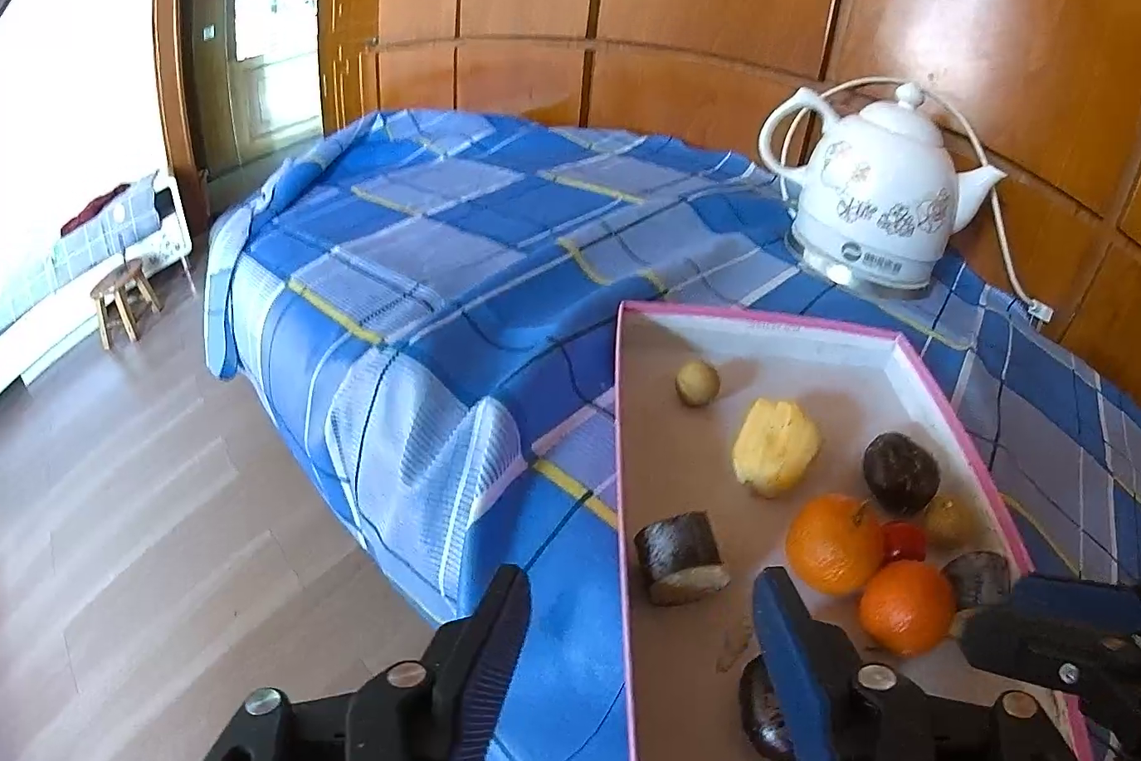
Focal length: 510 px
<question>Depth estimate for the red tomato, please.</question>
<answer>0.195 m.</answer>
<question>Looking at the yellow chunk, how wide is it?</question>
<answer>0.035 m.</answer>
<question>Who's farther from the camera here, the dark round fruit at (903, 475) or the white kettle?</question>
<answer>The white kettle.</answer>
